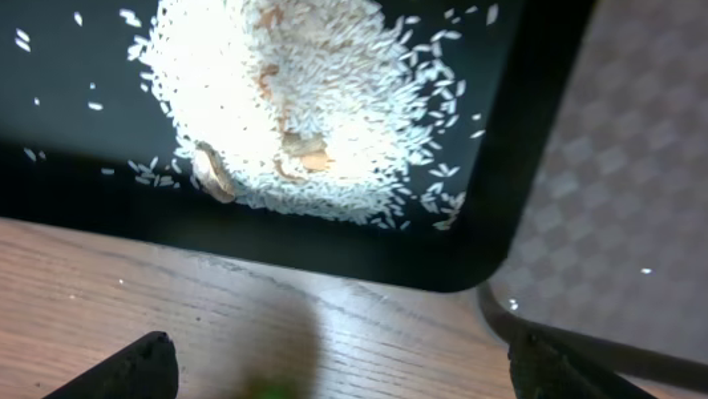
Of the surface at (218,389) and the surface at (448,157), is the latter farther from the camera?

nope

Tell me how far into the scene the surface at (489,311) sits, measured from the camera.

9.0 inches

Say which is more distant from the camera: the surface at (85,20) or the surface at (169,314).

the surface at (169,314)

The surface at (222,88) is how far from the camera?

7.3 inches

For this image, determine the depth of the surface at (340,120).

7.5 inches

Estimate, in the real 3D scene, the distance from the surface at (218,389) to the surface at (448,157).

7.1 inches

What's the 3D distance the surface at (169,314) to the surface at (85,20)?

5.7 inches

